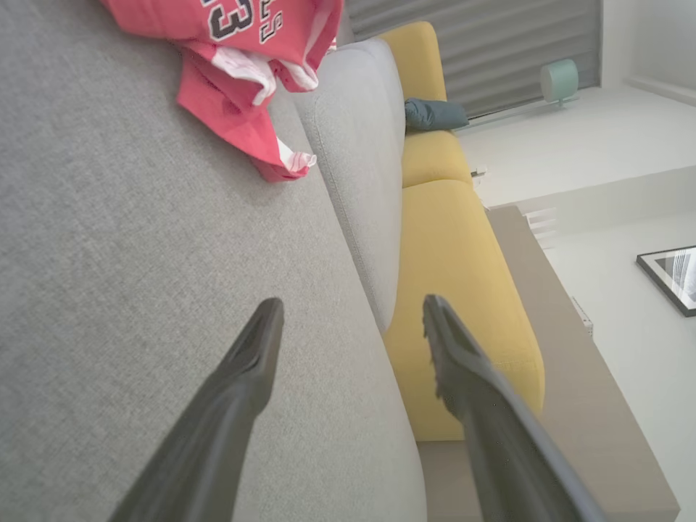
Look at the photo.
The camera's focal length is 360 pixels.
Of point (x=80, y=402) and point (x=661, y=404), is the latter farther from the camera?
yes
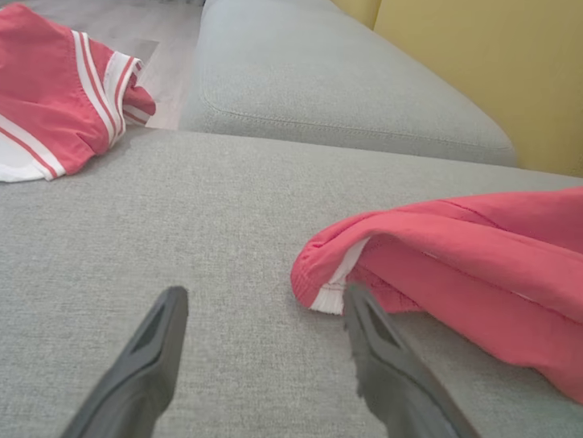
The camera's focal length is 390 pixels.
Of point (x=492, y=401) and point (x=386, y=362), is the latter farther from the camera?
no
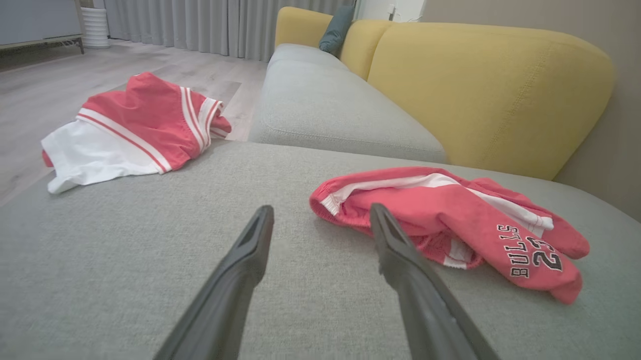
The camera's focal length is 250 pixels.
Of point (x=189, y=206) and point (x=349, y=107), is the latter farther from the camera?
yes
